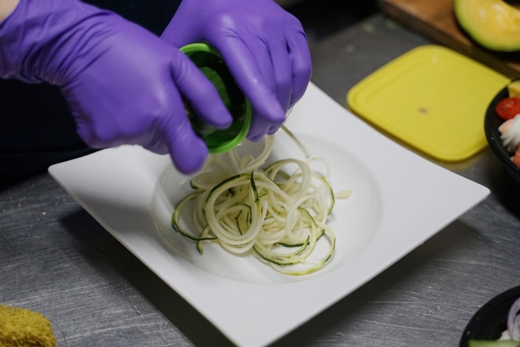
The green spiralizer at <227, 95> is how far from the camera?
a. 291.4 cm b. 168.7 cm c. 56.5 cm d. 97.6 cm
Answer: c
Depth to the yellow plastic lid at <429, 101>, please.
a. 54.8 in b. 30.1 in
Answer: b
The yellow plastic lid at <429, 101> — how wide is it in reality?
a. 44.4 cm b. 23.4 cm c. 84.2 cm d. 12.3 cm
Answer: d
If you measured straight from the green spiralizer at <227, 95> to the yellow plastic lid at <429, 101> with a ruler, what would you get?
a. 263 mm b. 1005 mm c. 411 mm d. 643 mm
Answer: a
